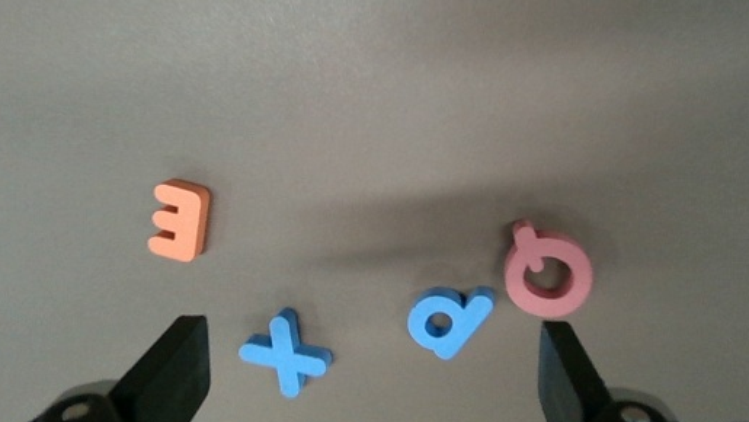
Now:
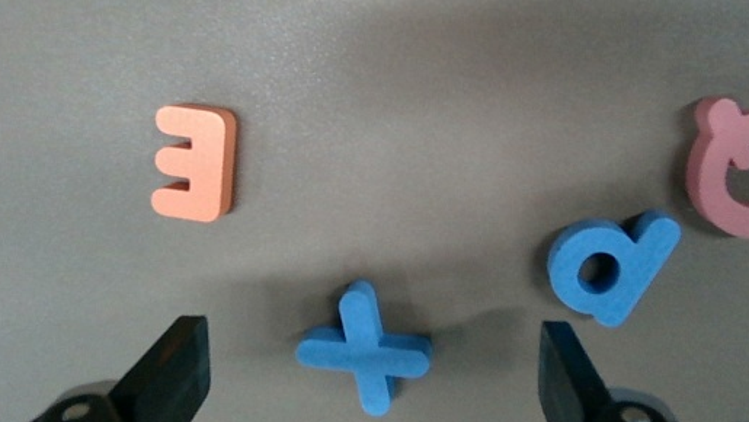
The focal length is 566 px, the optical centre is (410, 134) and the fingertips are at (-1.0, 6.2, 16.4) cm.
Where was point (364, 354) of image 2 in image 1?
[284, 357]
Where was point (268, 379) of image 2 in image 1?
[219, 365]
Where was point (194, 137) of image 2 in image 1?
[180, 206]
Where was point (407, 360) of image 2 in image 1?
[312, 363]
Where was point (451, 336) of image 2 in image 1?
[342, 352]
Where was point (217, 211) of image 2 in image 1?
[192, 255]
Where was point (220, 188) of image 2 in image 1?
[195, 240]
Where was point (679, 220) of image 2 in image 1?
[493, 298]
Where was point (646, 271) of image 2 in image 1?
[468, 327]
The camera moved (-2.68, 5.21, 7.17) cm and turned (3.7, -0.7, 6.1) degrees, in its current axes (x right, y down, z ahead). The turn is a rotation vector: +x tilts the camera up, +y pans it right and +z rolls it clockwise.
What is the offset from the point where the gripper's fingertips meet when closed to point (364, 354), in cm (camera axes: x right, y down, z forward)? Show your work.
In image 1: (284, 357)
Lens distortion: small
Without the rotation = (284, 357) rotated by (-3.7, 0.7, -6.1) degrees = (315, 412)
Parallax in y = 412 - 354 = 58 px
Pixels from centre = 412 - 134 = 278 px
Depth = (focal length * move down - pixels from centre * move ahead) / parallax = (566 * 5.21 - 278 * 7.17) / 58 = (2948.86 - 1993.26) / 58 = 955.6 / 58 = 16.5 cm
Right of the camera = (x - centre x) * depth / focal length = (364 - 410) * 16.5 / 566 = -1.3 cm
Down from the camera = (y - centre y) * depth / focal length = (354 - 134) * 16.5 / 566 = 6.4 cm
Offset = (right, down, depth) - fingertips = (-1.3, 6.4, 16.5) - (-1.0, 6.2, 16.4) = (-0.3, 0.2, 0.1) cm
Between the fingers? yes
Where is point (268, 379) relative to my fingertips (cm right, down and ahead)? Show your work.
In image 1: (219, 365)
Lens distortion: small
Without the rotation = (219, 365) rotated by (-3.7, 0.7, -6.1) degrees = (249, 427)
Parallax in y = 427 - 379 = 48 px
Pixels from centre = 427 - 134 = 293 px
Depth = (focal length * move down - pixels from centre * move ahead) / parallax = (566 * 5.21 - 293 * 7.17) / 48 = (2948.86 - 2100.81) / 48 = 848.05 / 48 = 17.7 cm
Right of the camera = (x - centre x) * depth / focal length = (268 - 410) * 17.7 / 566 = -4.4 cm
Down from the camera = (y - centre y) * depth / focal length = (379 - 134) * 17.7 / 566 = 7.7 cm
Offset = (right, down, depth) - fingertips = (-4.4, 7.7, 17.7) - (-1.0, 6.2, 16.4) = (-3.4, 1.5, 1.3) cm
Between the fingers? maybe
